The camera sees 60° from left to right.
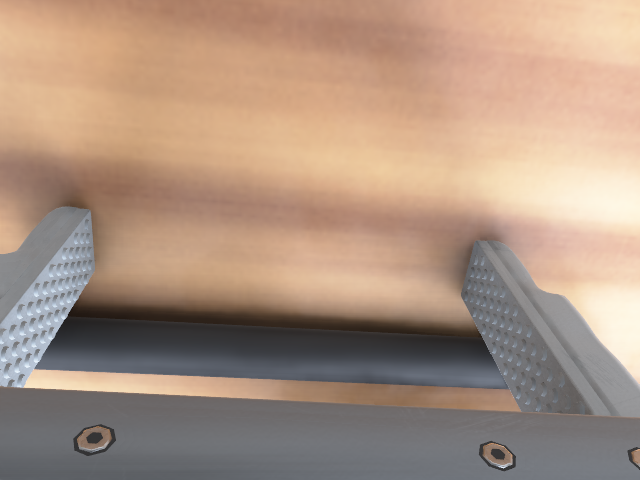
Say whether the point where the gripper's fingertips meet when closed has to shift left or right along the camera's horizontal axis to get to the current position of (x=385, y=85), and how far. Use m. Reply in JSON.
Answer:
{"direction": "right", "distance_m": 0.027}

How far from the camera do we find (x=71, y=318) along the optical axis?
0.534ft

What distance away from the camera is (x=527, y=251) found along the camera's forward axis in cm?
16.8

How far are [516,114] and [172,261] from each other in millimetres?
105

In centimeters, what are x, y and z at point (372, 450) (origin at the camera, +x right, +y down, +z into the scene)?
(0.7, 2.7, 7.0)

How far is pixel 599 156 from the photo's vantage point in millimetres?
155

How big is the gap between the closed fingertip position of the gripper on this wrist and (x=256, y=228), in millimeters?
12

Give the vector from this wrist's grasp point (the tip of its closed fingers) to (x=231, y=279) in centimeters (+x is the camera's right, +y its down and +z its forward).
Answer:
(-1.7, 0.8, 0.3)

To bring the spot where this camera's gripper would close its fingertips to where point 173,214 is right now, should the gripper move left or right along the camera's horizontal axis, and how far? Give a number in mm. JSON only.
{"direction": "left", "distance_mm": 31}

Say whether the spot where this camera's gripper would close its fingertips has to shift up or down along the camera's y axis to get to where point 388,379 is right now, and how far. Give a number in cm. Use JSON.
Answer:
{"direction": "down", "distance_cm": 3.8}

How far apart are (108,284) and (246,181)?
5.3cm

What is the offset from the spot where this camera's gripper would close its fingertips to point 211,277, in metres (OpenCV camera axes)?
(-0.023, 0.007, 0.002)

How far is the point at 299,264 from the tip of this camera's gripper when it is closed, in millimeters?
5

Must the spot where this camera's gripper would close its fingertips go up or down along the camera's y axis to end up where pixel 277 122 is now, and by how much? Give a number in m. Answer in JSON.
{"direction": "up", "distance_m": 0.035}

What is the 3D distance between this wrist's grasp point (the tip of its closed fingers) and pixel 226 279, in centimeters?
2.0

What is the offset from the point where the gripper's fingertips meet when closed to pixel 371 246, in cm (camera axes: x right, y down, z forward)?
(2.5, -0.2, 0.0)

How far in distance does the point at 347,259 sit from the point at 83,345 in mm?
80

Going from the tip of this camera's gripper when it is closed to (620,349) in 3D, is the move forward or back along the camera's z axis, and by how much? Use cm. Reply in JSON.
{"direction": "forward", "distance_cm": 2.3}

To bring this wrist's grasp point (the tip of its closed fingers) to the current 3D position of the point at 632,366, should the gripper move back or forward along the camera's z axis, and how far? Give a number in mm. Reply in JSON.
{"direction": "forward", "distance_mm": 27}

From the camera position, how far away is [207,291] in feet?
0.55
